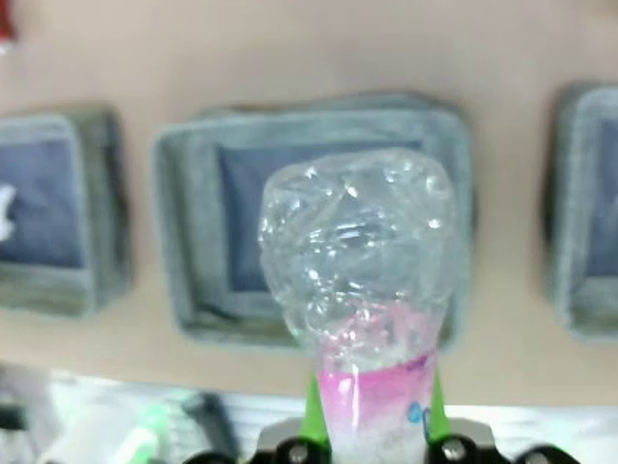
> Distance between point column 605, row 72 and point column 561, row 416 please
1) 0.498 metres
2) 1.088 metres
1
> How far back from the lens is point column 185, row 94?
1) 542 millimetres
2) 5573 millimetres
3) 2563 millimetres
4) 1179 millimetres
1
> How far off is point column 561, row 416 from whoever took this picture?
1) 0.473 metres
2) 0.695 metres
2
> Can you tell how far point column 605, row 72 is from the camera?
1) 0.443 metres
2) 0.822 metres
1
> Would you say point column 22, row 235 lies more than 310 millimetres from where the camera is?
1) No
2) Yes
2
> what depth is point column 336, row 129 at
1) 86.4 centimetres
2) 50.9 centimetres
2
